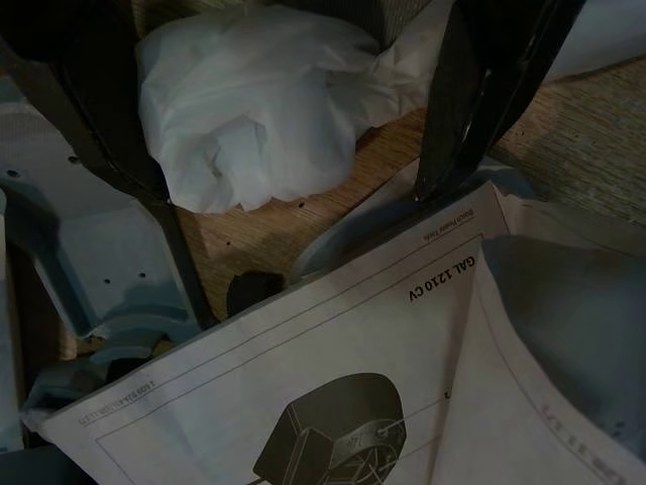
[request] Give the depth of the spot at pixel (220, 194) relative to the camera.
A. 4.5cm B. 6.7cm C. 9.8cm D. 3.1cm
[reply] C. 9.8cm
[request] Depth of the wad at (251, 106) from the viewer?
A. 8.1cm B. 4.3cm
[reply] A. 8.1cm
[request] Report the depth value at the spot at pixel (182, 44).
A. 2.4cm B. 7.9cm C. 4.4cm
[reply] B. 7.9cm
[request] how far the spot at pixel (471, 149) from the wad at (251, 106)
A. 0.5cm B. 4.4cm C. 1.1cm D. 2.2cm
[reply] B. 4.4cm
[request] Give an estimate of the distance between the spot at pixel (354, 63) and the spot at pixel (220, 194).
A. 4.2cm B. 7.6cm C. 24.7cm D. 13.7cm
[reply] A. 4.2cm
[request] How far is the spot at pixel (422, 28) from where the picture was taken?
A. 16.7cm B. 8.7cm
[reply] B. 8.7cm
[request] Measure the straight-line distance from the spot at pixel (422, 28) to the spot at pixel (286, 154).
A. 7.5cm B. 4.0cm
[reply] B. 4.0cm
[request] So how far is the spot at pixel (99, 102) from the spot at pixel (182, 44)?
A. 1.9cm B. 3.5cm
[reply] A. 1.9cm
